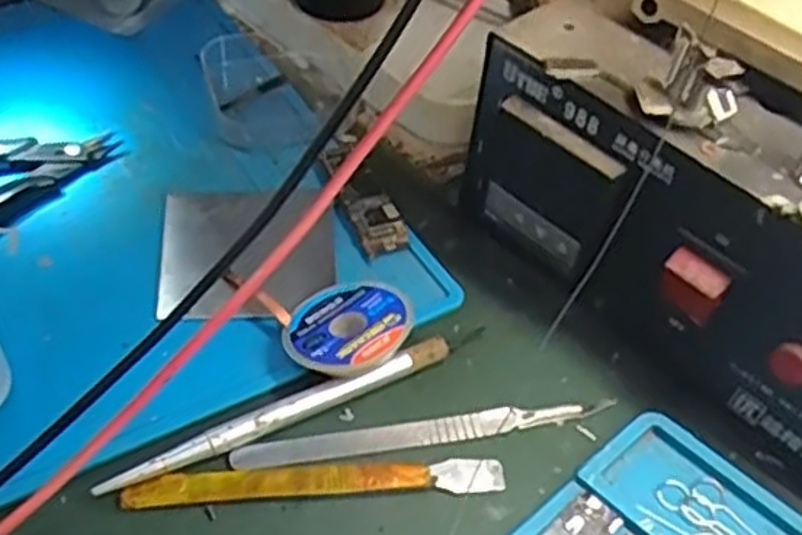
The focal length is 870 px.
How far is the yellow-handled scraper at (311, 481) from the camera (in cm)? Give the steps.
Opposite edges: (122, 491), (503, 473)
True span across the view ≈ 12.2 cm
Span in pixels = √((503 − 122)² + (491 − 473)²) = 381 px
Distance from the camera = focal length × true span / span in pixels = 870 × 12.2 / 381 = 27.9 cm
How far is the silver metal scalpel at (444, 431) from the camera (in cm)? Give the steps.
Opposite edges: (229, 462), (613, 404)
True span across the view ≈ 12.9 cm
Span in pixels = √((613 − 229)² + (462 − 404)²) = 388 px
Distance from the camera = focal length × true span / span in pixels = 870 × 12.9 / 388 = 28.9 cm
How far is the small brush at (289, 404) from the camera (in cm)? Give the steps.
Opposite edges: (91, 493), (484, 328)
True span across the view ≈ 14.3 cm
Span in pixels = √((484 − 91)² + (493 − 328)²) = 426 px
Distance from the camera = focal length × true span / span in pixels = 870 × 14.3 / 426 = 29.2 cm
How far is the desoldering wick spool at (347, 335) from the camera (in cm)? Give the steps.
Opposite edges: (282, 329), (411, 329)
True span across the view ≈ 4.5 cm
Span in pixels = 411 − 282 = 129 px
Distance from the camera = focal length × true span / span in pixels = 870 × 4.5 / 129 = 30.3 cm
